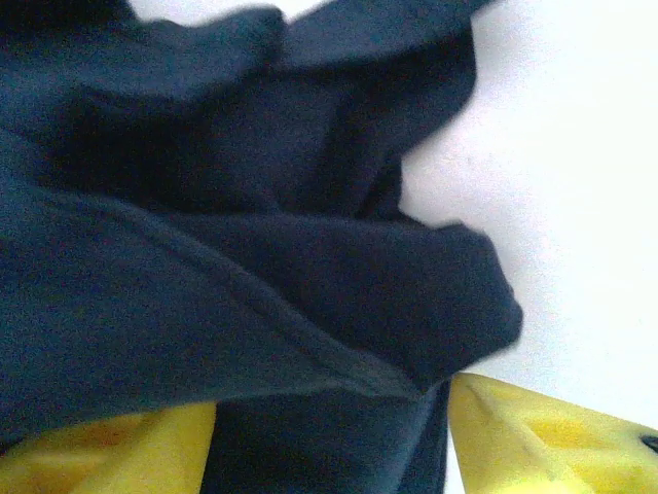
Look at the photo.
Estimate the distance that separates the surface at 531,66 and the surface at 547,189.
Around 4.2 cm, point to point.
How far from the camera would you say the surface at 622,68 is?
The depth is 12.6 cm.
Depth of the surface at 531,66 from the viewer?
The camera is 13.5 cm from the surface at 531,66.
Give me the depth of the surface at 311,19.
About 14.1 cm from the camera.
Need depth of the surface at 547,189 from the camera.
Roughly 13.6 cm from the viewpoint.
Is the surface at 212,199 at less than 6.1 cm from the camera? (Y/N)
N
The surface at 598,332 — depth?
The depth is 13.4 cm.
